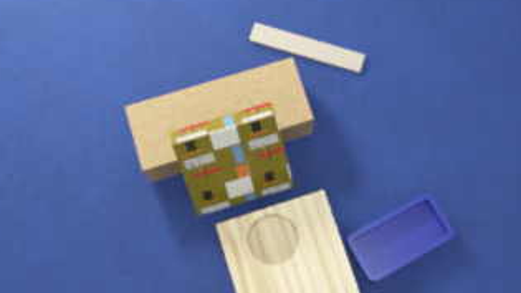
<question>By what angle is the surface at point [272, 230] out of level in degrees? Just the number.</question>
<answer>0</answer>
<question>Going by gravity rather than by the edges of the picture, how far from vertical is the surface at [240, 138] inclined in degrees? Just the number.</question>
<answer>36</answer>
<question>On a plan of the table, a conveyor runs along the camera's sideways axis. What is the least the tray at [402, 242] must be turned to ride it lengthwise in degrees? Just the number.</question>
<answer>28</answer>
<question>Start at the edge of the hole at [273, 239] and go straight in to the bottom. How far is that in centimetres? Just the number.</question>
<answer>1.2</answer>
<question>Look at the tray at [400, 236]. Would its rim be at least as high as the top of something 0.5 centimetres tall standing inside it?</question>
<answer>yes</answer>
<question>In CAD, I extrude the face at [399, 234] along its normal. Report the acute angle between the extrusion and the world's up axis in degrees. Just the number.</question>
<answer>0</answer>
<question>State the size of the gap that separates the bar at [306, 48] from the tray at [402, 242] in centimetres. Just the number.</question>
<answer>11.7</answer>
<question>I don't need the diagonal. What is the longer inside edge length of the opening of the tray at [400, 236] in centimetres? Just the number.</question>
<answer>6.8</answer>
